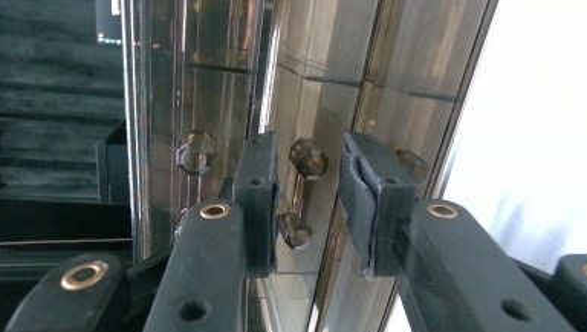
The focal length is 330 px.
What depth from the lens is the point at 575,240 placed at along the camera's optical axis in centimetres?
7.9

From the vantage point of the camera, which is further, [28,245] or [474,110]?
[28,245]

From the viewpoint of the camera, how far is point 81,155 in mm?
1702

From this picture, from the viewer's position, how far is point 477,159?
109 mm

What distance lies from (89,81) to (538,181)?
1.89 m

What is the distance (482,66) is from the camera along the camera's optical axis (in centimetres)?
10.7

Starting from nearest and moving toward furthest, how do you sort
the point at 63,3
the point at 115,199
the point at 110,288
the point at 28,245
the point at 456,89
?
the point at 110,288 < the point at 456,89 < the point at 28,245 < the point at 115,199 < the point at 63,3

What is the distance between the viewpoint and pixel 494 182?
102 mm

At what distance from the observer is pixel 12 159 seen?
164.4 cm

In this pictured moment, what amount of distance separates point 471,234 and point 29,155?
2.10 meters

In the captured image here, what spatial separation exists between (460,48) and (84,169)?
6.560 ft

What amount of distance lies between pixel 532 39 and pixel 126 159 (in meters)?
1.36

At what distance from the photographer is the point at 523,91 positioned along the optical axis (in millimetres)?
95

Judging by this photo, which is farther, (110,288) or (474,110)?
(474,110)

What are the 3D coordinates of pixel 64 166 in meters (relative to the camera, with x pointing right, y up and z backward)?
(-1.201, 0.000, -1.704)

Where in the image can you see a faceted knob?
[308,156]

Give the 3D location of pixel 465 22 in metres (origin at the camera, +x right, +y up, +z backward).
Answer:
(0.048, 0.040, -0.094)

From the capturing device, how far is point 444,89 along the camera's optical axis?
0.11 m
